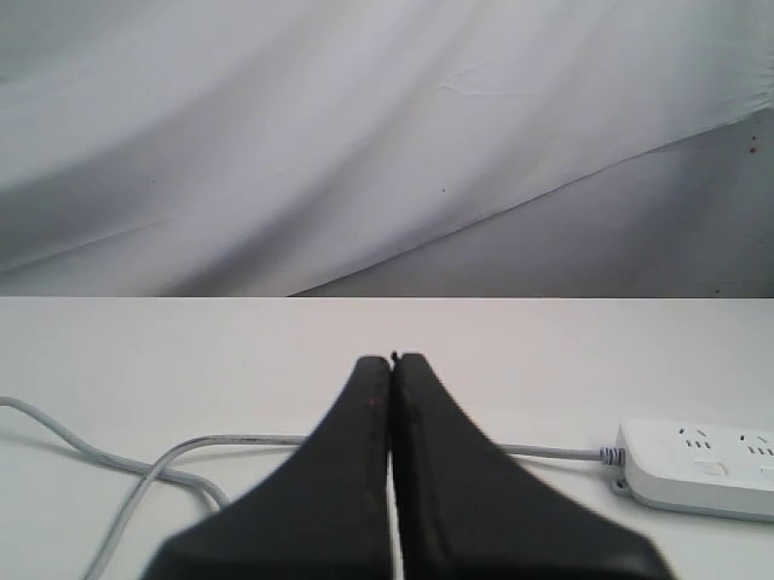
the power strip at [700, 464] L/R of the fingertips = right
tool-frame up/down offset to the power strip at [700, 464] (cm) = 19.5 down
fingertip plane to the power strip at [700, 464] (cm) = 22.8
